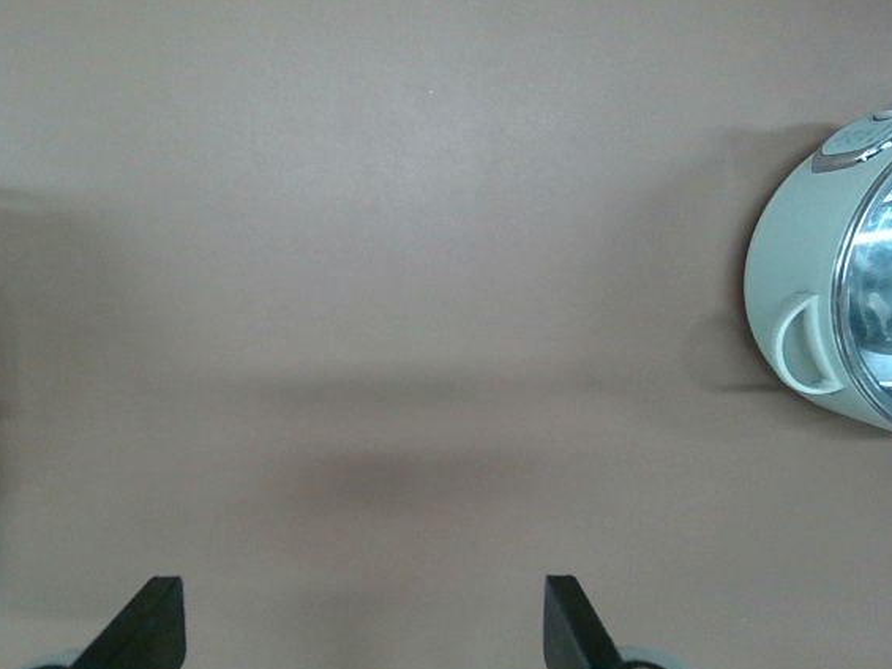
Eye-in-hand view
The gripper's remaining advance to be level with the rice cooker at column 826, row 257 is 0.258m.
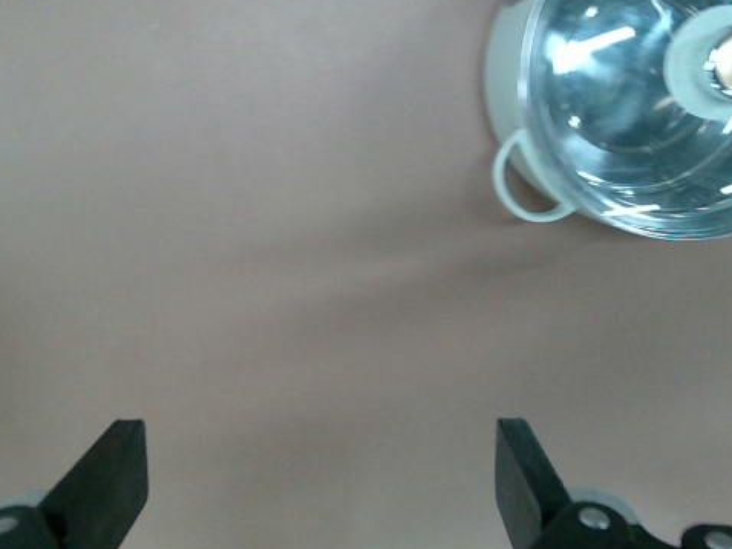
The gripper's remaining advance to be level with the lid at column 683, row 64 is 0.206m.
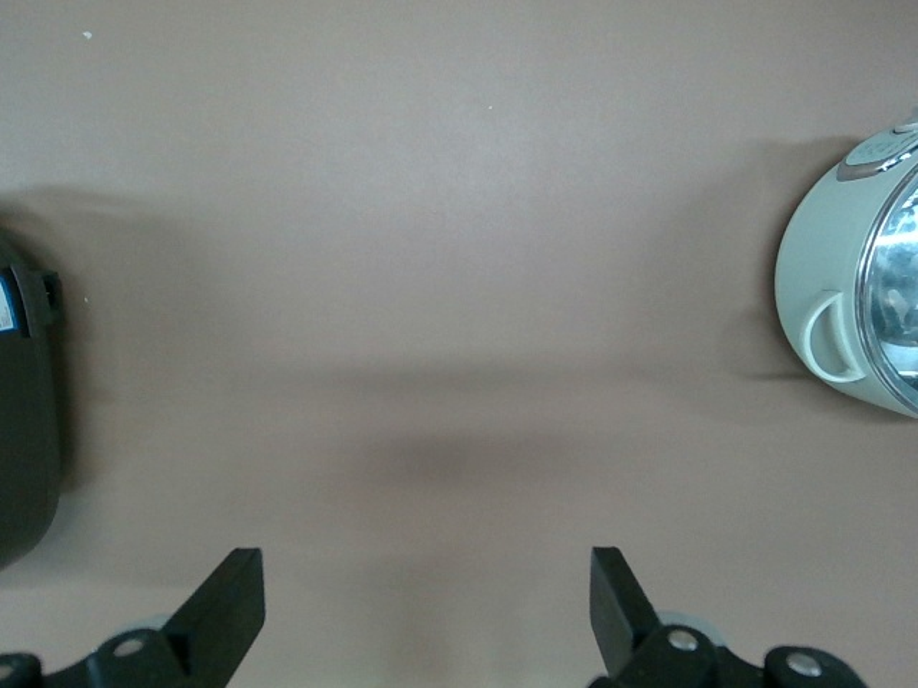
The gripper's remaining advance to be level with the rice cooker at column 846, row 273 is 0.259m.
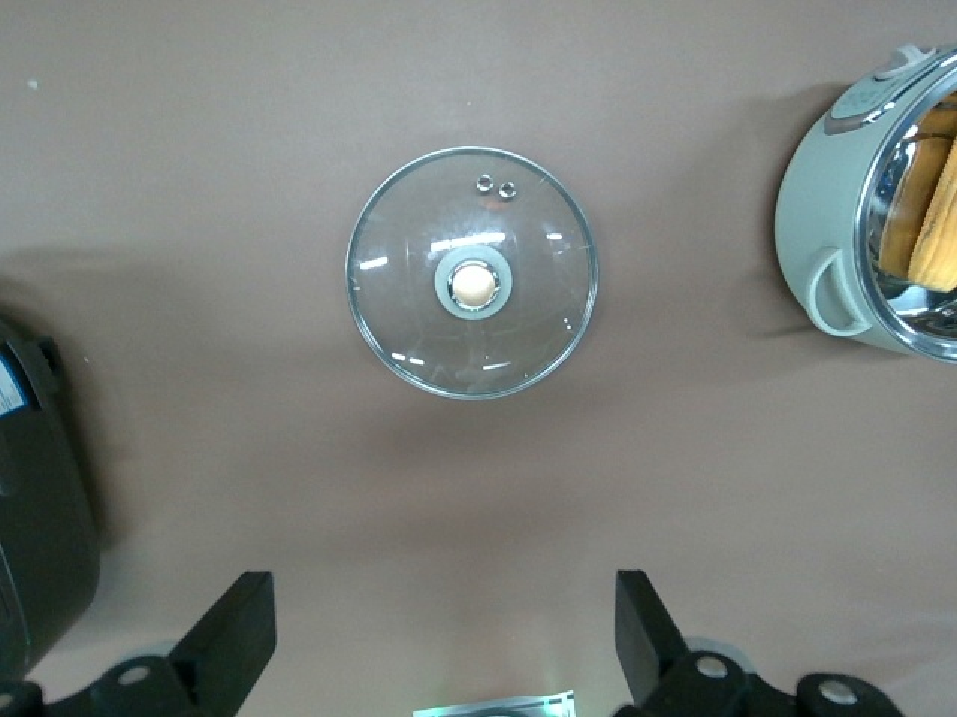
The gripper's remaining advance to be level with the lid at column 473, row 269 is 0.351m.
